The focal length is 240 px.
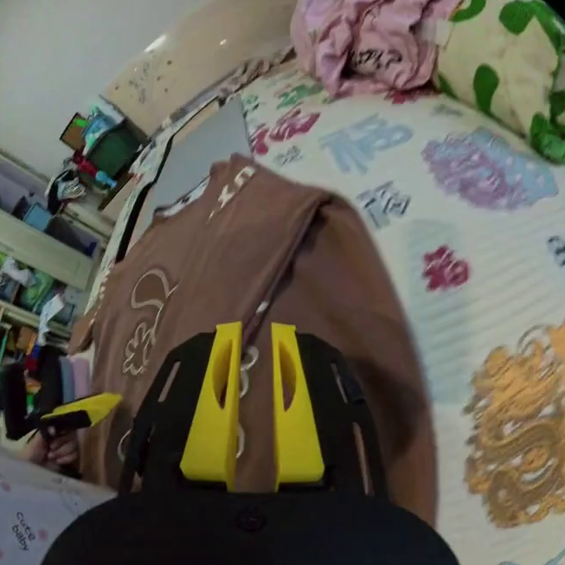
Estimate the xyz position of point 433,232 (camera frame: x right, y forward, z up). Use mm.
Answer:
(180, 264, 66)

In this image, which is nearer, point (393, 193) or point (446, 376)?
point (446, 376)

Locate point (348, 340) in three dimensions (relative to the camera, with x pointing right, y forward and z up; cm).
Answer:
(6.9, 24.5, -5.8)

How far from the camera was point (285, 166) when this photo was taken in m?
0.478

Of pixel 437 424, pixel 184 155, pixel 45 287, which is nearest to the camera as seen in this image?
pixel 437 424

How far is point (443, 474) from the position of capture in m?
0.150

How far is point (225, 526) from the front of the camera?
3.3cm

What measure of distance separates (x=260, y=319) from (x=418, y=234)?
0.221 meters

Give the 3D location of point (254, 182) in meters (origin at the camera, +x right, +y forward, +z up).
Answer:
(-0.048, 0.445, 0.187)

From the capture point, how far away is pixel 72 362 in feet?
1.799

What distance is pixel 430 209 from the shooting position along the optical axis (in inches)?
11.00

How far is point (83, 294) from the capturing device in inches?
91.80

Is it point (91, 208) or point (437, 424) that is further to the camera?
point (91, 208)

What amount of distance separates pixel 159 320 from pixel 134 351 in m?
0.093

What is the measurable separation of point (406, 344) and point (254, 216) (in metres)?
0.299

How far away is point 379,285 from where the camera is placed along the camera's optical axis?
25.4 cm

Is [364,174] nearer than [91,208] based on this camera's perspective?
Yes

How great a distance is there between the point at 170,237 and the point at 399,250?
0.501 metres

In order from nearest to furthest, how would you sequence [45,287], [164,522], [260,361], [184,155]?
[164,522] → [260,361] → [184,155] → [45,287]

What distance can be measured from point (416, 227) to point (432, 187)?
7.4 centimetres

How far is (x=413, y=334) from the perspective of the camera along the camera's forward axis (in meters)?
0.227

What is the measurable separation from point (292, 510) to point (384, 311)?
0.747ft

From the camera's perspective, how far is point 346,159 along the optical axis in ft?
1.312
